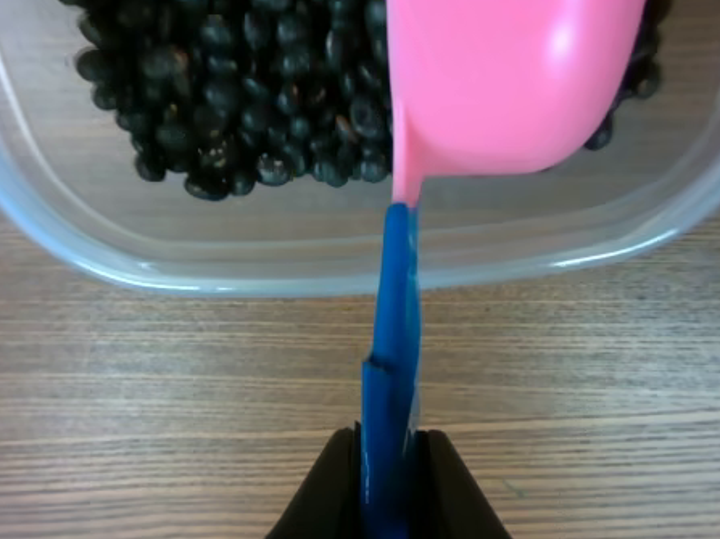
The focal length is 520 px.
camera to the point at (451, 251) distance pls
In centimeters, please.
18.5 cm

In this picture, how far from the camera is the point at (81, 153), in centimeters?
18.2 cm

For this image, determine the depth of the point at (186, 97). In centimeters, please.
12.6 cm

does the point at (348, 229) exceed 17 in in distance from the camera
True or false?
false

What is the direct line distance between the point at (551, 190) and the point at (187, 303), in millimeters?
139 mm

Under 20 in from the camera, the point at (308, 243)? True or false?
true

